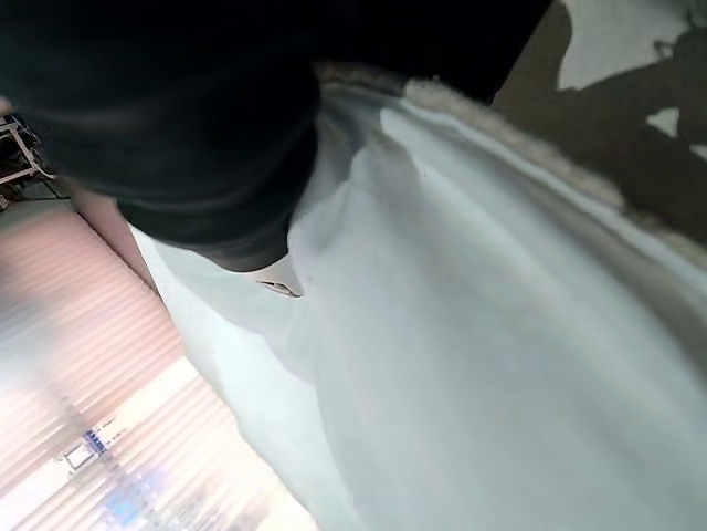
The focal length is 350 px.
The z-distance from the camera to the point at (29,426) is 1.39 m.
The depth of the point at (179,458) is 1.49 m.
The real-world distance between the point at (29,426) and the point at (96,407) is approximately 0.24 m.
